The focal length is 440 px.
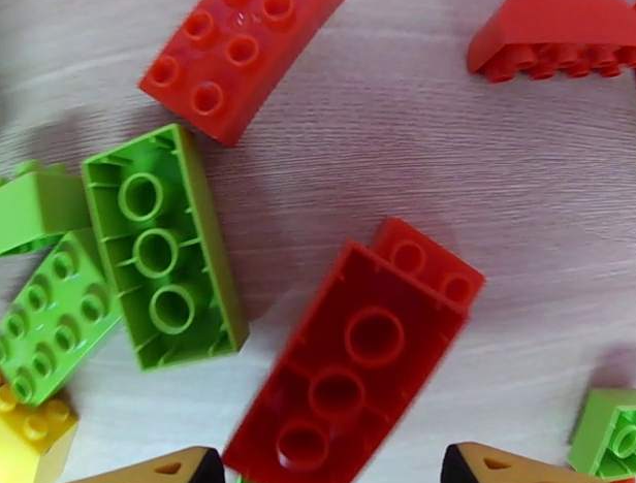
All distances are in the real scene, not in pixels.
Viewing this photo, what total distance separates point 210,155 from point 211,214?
20 millimetres

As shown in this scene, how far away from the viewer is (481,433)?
0.136 metres

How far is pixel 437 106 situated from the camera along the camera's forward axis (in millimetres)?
128

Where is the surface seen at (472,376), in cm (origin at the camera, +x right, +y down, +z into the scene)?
(5.2, 4.5, 13.4)

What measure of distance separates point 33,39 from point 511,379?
222 millimetres

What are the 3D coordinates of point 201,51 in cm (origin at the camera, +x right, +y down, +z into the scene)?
(-3.2, -5.3, 10.9)

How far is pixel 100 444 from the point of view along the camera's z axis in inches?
5.52

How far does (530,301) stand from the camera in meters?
0.132

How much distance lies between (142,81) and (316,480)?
11.7 centimetres

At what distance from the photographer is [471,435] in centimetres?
13.6

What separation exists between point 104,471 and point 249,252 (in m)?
0.112

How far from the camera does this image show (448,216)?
130 mm

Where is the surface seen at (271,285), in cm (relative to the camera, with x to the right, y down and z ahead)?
(-1.4, 1.3, 13.3)

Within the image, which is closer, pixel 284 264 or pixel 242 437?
pixel 242 437

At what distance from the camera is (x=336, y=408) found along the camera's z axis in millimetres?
94

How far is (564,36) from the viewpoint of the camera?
0.095 m

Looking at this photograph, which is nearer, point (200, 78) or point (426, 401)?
point (200, 78)

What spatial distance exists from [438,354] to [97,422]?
0.129 meters

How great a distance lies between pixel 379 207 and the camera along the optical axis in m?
0.131

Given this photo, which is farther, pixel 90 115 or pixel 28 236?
pixel 90 115

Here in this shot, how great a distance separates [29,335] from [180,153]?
8.2 cm
